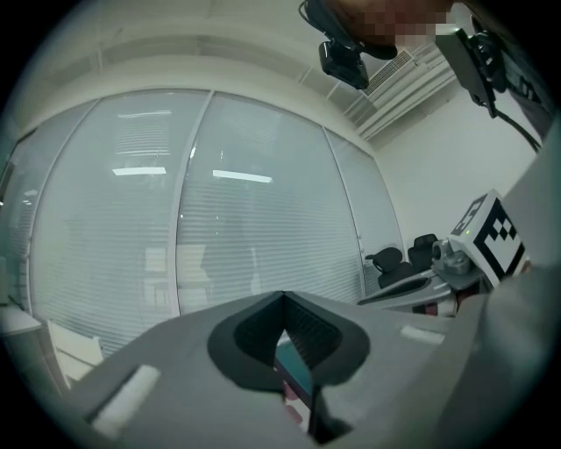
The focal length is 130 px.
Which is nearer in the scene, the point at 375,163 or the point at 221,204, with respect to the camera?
the point at 221,204

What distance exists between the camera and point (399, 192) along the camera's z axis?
1.462 m

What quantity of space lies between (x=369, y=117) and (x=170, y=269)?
9.423 feet

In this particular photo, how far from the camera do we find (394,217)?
140.1cm

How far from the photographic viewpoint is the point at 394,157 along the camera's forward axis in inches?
59.31

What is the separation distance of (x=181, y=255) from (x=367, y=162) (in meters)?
2.008

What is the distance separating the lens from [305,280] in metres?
0.616

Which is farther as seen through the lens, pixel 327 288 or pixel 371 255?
pixel 371 255

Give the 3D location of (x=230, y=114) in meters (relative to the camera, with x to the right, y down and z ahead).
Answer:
(-0.351, -0.744, 0.700)

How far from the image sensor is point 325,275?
2.214 ft

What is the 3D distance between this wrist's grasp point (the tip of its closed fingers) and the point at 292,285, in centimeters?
52.3

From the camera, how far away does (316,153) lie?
3.114 ft

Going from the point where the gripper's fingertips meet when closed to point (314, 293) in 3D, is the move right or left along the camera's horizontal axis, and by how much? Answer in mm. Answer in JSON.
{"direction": "right", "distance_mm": 153}

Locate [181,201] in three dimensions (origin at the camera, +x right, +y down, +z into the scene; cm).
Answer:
(-42.2, -9.9, 46.8)

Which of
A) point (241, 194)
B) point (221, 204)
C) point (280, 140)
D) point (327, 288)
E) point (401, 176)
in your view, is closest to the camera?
point (221, 204)

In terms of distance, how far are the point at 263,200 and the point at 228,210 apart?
0.177 m

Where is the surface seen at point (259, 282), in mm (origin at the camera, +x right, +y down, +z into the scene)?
(-94, 242, 522)

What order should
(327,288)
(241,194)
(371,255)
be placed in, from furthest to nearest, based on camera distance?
(371,255) > (327,288) > (241,194)

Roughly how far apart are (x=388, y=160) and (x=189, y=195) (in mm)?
2474

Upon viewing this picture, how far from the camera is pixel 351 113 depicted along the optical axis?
166.4 cm

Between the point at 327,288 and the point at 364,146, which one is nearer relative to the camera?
the point at 327,288

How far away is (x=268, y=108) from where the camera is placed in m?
0.885

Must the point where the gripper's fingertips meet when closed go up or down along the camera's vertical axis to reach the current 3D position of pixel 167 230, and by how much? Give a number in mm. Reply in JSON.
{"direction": "up", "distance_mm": 33}

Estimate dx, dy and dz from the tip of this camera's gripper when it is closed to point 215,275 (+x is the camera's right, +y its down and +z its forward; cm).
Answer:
(-26.5, 14.2, 34.7)

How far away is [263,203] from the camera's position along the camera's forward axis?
633mm

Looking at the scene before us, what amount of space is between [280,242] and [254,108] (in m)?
1.029

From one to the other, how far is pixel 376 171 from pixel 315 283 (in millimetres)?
1756
